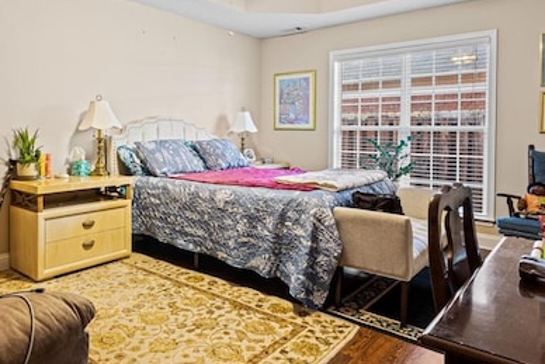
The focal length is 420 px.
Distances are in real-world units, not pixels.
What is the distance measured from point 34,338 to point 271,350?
151 cm

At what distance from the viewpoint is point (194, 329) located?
2.44m

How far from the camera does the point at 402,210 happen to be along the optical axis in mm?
3473

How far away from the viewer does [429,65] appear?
484 centimetres

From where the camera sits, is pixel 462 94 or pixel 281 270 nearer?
pixel 281 270

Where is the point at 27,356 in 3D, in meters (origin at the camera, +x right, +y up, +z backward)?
(-0.57, -0.40, -0.95)

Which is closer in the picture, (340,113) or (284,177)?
(284,177)

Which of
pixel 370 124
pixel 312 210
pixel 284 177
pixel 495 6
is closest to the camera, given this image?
pixel 312 210

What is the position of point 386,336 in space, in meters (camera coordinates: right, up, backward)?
(0.60, -0.83, -2.57)

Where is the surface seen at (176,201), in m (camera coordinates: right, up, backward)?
(-0.81, -0.16, -3.49)

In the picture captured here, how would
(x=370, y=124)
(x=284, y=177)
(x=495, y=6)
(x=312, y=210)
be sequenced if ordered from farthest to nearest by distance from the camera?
(x=370, y=124)
(x=495, y=6)
(x=284, y=177)
(x=312, y=210)

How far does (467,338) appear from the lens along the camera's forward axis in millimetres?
965

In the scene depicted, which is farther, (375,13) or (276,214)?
(375,13)

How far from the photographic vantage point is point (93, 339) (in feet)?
7.31

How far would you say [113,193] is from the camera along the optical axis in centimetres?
369

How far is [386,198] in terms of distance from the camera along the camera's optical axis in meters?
3.07

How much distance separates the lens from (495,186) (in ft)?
14.8

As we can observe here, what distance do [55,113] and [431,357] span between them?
3214mm

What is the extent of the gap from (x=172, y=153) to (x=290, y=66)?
92.2 inches

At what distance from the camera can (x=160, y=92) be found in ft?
14.5

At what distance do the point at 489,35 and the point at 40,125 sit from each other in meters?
4.29

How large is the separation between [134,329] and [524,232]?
2.99 m

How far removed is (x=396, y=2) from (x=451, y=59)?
887 millimetres
